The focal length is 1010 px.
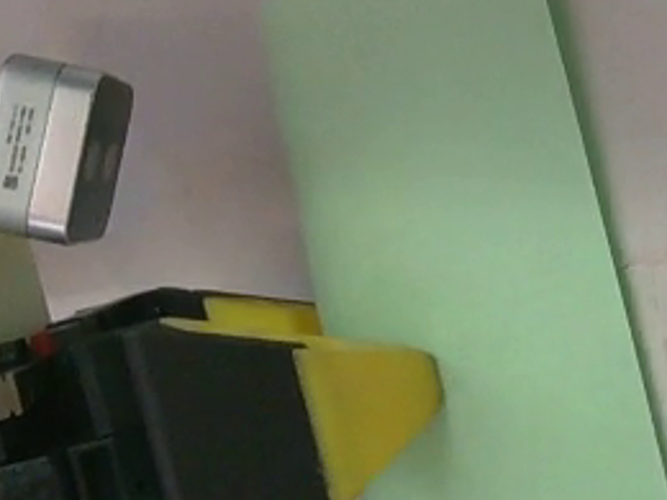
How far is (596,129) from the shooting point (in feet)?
0.71

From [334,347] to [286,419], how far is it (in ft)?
0.07

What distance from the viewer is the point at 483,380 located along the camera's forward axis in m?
0.25

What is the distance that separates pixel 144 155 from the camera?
0.45 metres

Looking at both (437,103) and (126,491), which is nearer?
(126,491)

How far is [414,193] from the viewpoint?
263 mm

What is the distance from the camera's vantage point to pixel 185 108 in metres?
0.40

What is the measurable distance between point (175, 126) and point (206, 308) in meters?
0.14

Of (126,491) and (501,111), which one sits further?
(501,111)

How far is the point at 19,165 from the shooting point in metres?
0.23

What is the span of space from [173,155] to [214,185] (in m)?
0.04

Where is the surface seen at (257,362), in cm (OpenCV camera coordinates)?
(-1.6, 2.3, 21.4)

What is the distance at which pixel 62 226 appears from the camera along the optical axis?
23.1 cm

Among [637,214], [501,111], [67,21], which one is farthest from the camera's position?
[67,21]

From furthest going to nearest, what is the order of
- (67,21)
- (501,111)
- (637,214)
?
(67,21), (501,111), (637,214)

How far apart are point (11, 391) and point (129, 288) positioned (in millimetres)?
279

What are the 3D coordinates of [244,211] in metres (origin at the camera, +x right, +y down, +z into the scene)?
(-0.032, -0.014, 0.373)

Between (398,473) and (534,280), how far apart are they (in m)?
0.07

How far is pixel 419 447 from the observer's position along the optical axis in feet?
0.88

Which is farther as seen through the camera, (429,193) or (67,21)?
(67,21)

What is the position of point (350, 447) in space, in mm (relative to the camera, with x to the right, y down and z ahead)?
(4, 42, 221)

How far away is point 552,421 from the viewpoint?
239mm

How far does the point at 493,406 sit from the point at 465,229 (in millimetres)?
44
